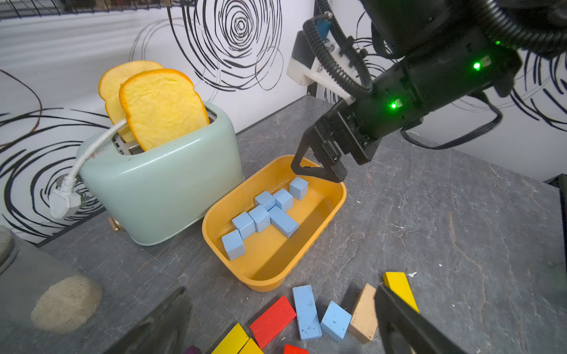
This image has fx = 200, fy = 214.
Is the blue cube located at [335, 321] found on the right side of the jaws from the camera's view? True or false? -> true
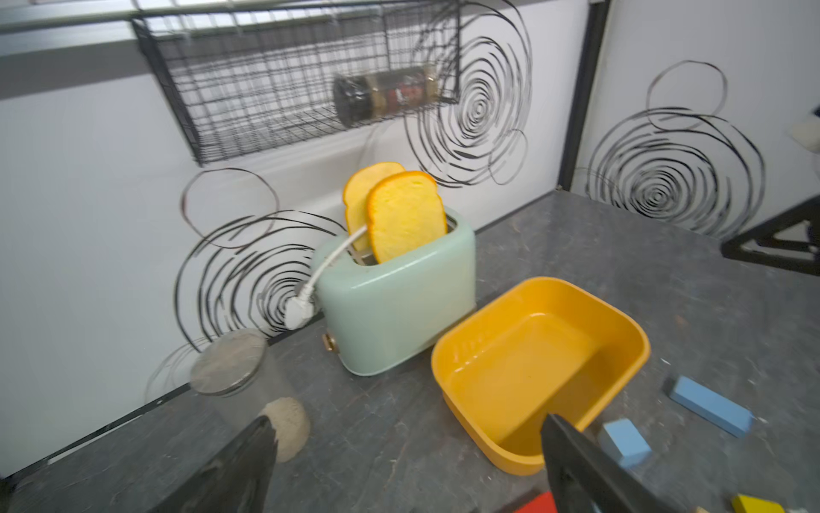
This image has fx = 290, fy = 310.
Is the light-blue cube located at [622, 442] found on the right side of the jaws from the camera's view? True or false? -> true
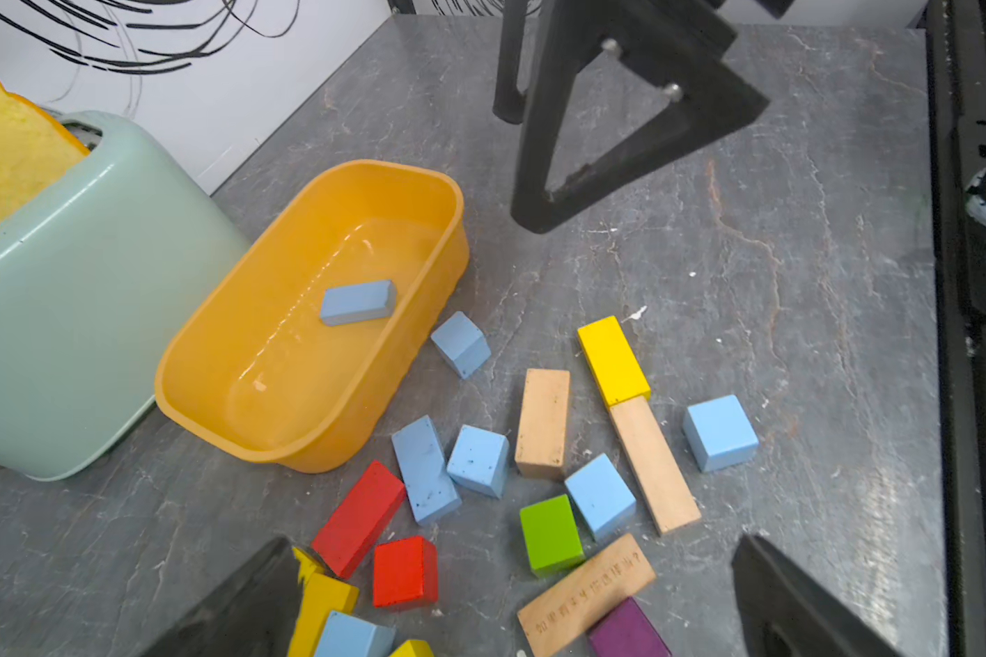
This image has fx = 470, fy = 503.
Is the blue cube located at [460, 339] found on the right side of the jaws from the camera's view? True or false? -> false
